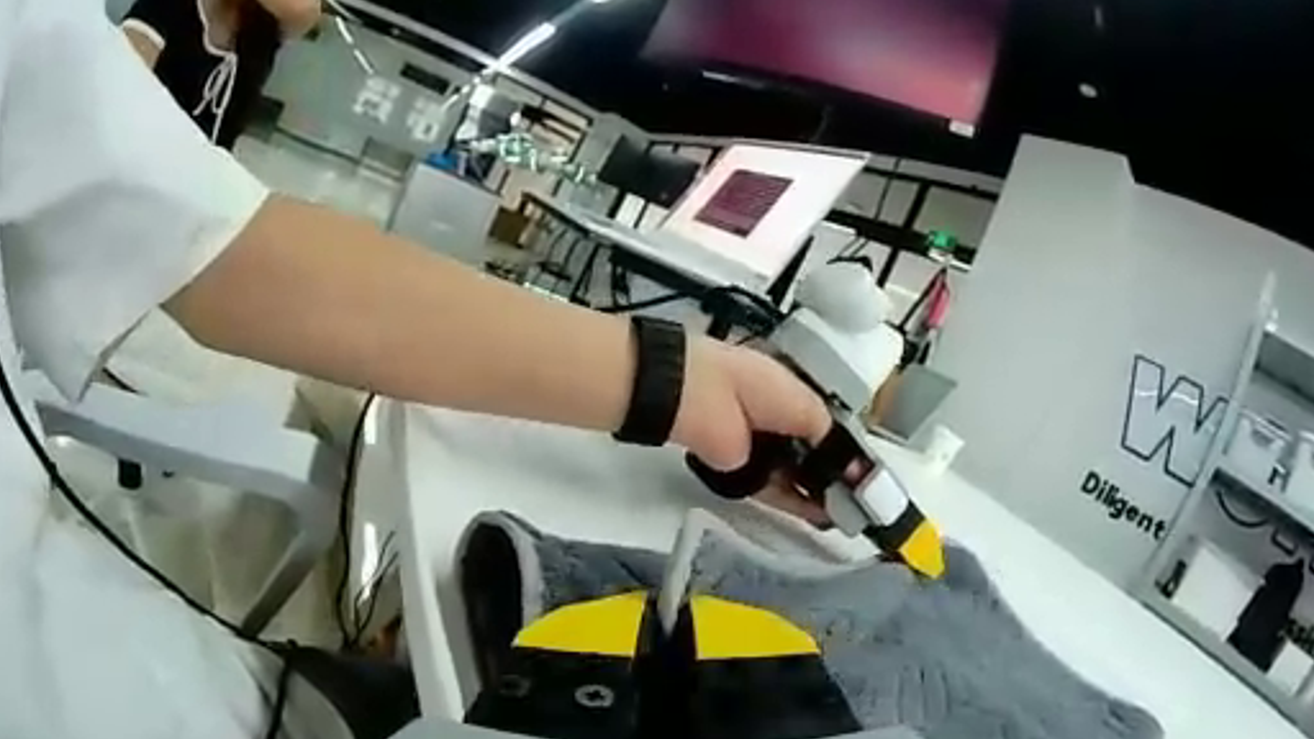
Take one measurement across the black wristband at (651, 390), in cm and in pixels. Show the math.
Real span ≈ 6.1 cm
Endpoints: (644, 445), (661, 318)
Apparent span = √((661 - 644)² + (445 - 318)²) = 128 px
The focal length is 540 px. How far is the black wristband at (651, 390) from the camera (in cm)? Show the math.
Depth = focal length × real span / apparent span = 540 × 6.1 / 128 = 25.7 cm
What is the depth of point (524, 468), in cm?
27.2
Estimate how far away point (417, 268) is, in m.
0.23
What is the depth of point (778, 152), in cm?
75.7
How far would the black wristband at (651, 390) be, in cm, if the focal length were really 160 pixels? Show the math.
Depth = focal length × real span / apparent span = 160 × 6.1 / 128 = 7.6 cm
